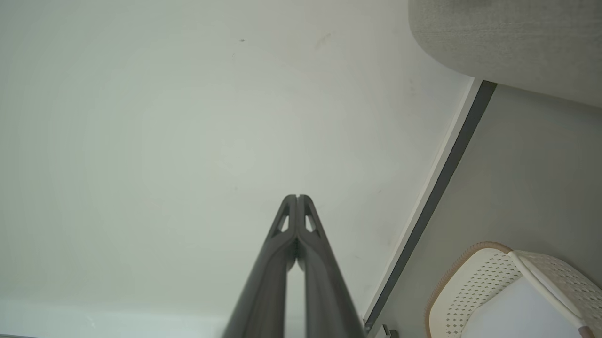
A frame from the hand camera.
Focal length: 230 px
The surface at (50, 198) or the surface at (272, 86), which one's closer?
surface at (272, 86)

Measure how far the surface at (516, 118) and the surface at (220, 90) are from each other. Report lengths in centimetres. No need to be exact. Number only.
65

For this image, determine the depth of the surface at (516, 118). Report lengths in centimetres. No need to be exact. Number only.
48

What depth would a depth sensor at the camera report for the surface at (547, 32) in centimetres? No need to be exact. Number only.
16

What's the distance to the surface at (399, 288) from the camera position in centimetres? No need to be exact. Number only.
87

What is the depth value of the surface at (217, 70) in centimetres? No need to be exact. Number only.
49

